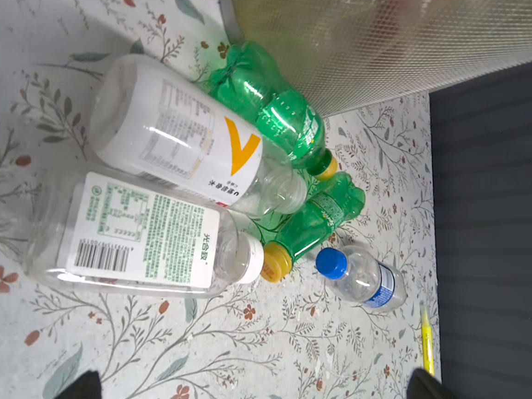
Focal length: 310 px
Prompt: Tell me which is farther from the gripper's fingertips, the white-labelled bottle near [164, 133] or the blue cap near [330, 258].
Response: blue cap

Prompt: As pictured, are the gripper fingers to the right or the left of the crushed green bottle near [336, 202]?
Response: left

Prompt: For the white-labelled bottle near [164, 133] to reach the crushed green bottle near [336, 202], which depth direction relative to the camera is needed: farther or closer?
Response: farther

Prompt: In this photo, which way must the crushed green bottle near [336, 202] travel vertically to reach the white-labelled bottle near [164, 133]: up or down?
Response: up

